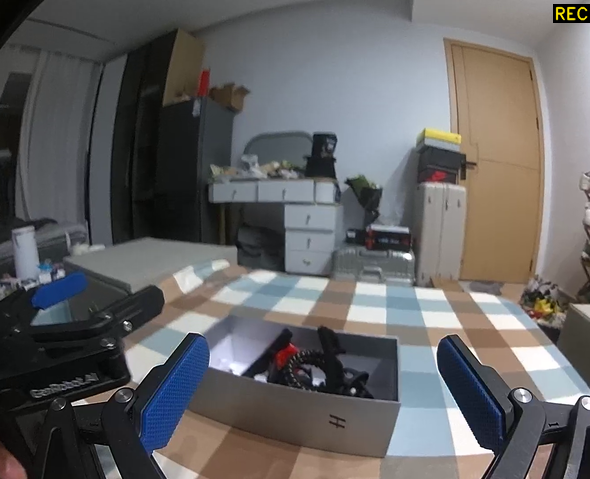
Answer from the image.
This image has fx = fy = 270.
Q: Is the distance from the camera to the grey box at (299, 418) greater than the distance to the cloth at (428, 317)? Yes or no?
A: no
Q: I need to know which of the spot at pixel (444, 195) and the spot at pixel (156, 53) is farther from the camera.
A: spot at pixel (156, 53)
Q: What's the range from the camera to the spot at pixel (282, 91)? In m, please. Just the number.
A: 2.16
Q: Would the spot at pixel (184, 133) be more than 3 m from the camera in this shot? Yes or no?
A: no
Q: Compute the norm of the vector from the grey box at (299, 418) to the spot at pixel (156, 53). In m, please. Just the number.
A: 3.08
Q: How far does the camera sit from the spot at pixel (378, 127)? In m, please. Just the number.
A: 1.97
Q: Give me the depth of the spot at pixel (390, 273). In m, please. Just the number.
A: 1.42
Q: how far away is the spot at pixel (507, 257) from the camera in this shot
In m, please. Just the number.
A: 1.78
